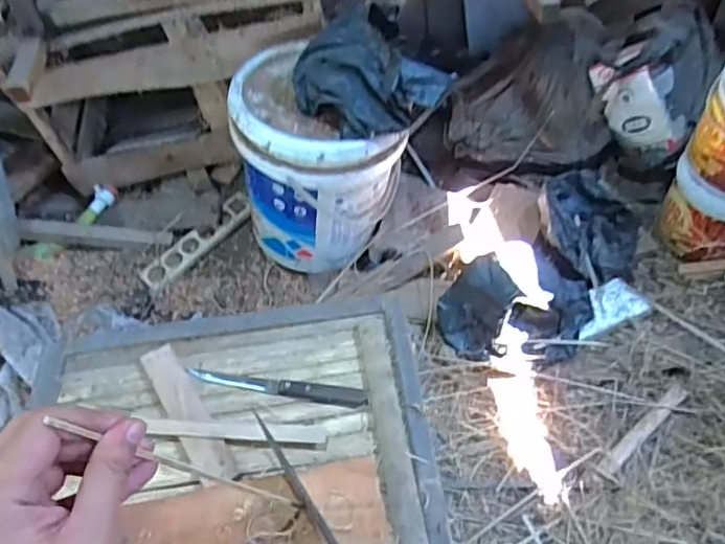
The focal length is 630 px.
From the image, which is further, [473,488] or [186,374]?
[473,488]

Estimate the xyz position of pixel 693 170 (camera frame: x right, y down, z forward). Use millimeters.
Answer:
(589, -182, 1116)

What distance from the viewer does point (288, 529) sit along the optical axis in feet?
1.763

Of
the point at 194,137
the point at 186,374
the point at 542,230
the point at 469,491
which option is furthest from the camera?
the point at 194,137

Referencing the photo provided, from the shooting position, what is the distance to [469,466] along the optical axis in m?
0.965

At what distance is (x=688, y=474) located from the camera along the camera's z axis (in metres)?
0.926

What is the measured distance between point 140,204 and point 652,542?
1.141 m

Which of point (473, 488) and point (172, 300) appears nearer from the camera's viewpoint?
point (473, 488)

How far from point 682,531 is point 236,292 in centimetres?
84.8

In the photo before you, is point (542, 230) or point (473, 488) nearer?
point (473, 488)

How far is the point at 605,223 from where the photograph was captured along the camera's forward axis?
46.63 inches

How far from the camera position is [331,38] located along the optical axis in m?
0.993

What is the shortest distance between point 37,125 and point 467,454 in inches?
41.13

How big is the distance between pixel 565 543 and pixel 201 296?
0.778 meters

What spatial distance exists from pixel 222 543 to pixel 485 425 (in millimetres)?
574

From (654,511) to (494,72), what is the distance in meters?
1.012

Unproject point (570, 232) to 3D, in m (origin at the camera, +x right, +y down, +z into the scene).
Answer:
(0.385, -0.072, 1.156)

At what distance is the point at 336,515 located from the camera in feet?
1.781

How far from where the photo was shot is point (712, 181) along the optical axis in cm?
107.9

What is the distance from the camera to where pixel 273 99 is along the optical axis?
1.055 m

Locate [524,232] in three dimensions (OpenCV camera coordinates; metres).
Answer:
(0.313, -0.076, 1.209)

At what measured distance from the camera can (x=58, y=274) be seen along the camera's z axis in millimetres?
1247

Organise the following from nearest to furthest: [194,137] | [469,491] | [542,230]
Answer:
[469,491] < [542,230] < [194,137]
